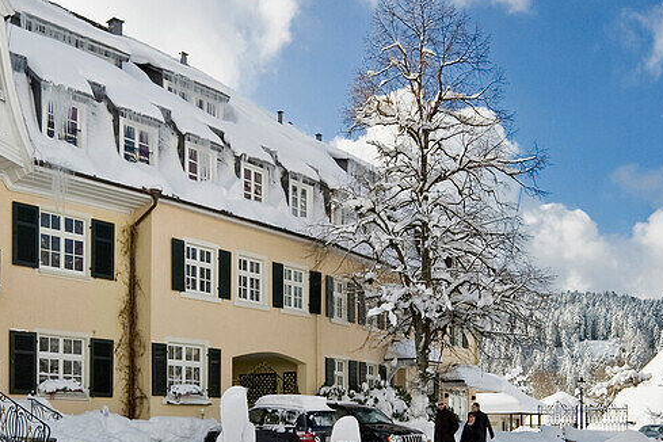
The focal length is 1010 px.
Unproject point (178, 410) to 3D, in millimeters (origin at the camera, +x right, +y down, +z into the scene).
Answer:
(-3997, 4924, 26159)

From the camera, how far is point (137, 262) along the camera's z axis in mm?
26358

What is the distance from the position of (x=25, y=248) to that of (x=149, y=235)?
3.56 meters

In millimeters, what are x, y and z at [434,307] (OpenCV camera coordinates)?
(2883, 2416, 28334)

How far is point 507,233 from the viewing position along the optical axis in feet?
97.0

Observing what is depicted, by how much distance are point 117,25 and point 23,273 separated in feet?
45.0

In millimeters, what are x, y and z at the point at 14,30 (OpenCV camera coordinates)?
(-8410, -5046, 26405)

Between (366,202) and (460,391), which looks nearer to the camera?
(366,202)

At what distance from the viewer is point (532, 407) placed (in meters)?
49.4

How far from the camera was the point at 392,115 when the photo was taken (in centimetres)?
3053

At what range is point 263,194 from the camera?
103 feet

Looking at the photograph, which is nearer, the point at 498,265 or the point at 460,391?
the point at 498,265

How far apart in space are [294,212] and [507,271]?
7349mm

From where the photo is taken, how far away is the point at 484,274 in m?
29.2

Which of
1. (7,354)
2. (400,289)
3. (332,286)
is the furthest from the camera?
(332,286)

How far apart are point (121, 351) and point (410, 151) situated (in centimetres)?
1066

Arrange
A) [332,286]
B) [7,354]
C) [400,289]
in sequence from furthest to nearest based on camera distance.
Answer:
[332,286] > [400,289] > [7,354]

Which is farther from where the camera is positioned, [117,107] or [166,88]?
[166,88]

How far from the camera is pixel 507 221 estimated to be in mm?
29987

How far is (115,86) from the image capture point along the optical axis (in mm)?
27460

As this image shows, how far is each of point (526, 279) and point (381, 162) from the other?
5.57m

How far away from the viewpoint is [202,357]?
27594 mm

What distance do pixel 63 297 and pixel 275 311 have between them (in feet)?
26.1
